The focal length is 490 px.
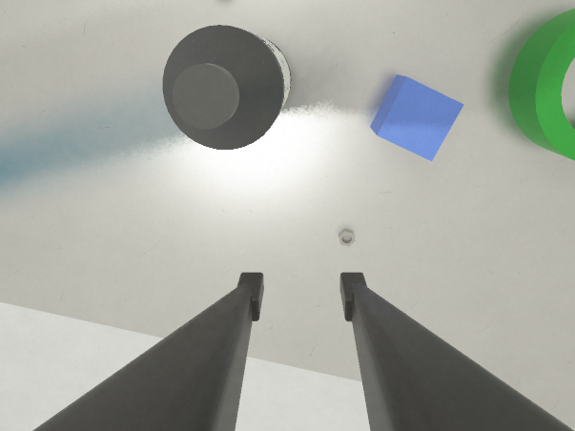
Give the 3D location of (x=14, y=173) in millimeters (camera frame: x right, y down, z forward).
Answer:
(-236, -37, 420)

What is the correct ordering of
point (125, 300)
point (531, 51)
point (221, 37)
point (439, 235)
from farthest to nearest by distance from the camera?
point (125, 300)
point (439, 235)
point (531, 51)
point (221, 37)

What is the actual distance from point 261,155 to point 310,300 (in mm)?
141

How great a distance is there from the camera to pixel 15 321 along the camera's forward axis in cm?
116.9

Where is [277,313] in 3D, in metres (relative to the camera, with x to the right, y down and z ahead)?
(-0.009, 0.091, 0.451)

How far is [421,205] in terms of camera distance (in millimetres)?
412

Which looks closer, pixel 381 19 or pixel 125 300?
pixel 381 19

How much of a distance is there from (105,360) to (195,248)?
35.57 inches

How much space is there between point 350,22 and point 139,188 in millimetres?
220

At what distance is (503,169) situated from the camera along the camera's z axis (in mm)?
399

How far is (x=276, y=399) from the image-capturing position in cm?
120.5

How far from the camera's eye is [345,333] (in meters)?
0.454

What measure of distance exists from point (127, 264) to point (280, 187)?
0.521 ft

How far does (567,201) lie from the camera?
40.5 centimetres

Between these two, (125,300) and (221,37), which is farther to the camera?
(125,300)

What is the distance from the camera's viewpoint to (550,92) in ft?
1.092

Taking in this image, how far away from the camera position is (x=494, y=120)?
387 millimetres
